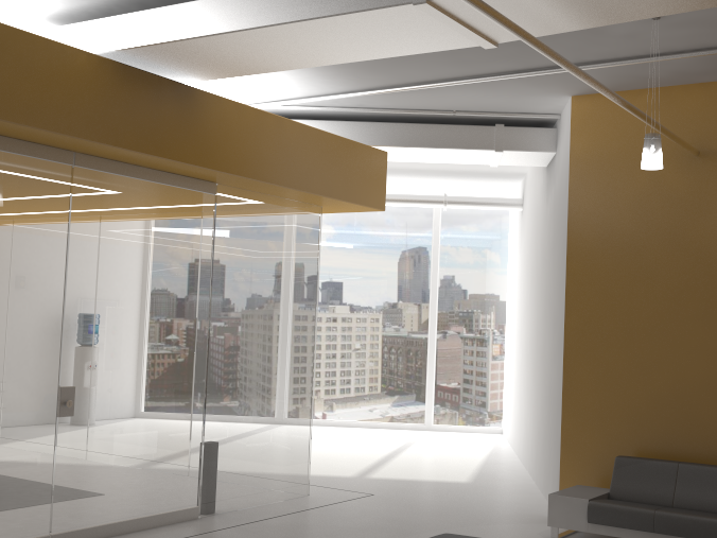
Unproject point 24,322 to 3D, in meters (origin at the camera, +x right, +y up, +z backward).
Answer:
(-2.65, -0.42, -7.63)

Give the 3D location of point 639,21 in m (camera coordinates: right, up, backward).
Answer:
(2.29, 2.02, -7.60)

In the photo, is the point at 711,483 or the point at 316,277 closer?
the point at 711,483

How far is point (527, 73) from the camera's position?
916cm

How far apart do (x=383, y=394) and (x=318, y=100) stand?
863 centimetres

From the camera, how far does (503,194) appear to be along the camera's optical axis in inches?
688

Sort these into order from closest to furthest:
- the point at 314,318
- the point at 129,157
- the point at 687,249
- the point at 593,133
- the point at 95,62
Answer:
the point at 95,62 < the point at 129,157 < the point at 687,249 < the point at 593,133 < the point at 314,318

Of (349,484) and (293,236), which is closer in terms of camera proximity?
(293,236)

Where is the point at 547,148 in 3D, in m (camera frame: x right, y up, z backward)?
(2.28, 1.45, -11.22)

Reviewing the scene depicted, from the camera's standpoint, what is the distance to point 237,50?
7419 mm

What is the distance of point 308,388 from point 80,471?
10.3 feet

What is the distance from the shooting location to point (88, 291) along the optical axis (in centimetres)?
813

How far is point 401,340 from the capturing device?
18.1 m

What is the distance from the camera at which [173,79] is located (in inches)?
333

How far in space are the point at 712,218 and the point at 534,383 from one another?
4.24 m

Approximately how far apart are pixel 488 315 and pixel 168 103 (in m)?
10.9

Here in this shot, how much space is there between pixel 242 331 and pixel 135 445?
1.70m

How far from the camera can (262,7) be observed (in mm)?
6800

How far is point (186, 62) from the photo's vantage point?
786 centimetres

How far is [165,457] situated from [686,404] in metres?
5.05

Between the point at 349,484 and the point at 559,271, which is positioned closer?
the point at 559,271

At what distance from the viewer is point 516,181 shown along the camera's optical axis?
15941 millimetres

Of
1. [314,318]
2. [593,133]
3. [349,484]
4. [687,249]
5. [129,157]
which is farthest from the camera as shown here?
[349,484]
